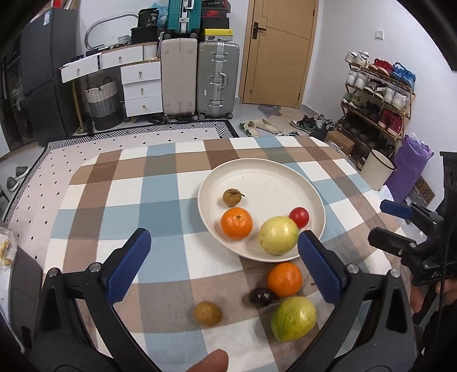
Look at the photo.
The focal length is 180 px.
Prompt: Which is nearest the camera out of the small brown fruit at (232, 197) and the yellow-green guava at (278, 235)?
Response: yellow-green guava

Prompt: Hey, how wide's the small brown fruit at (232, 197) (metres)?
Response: 0.031

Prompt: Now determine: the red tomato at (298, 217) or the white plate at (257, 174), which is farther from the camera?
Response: white plate

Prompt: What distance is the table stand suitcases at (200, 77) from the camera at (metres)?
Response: 1.527

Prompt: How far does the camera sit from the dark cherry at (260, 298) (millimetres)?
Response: 181

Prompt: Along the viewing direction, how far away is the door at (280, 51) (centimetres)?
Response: 196.3

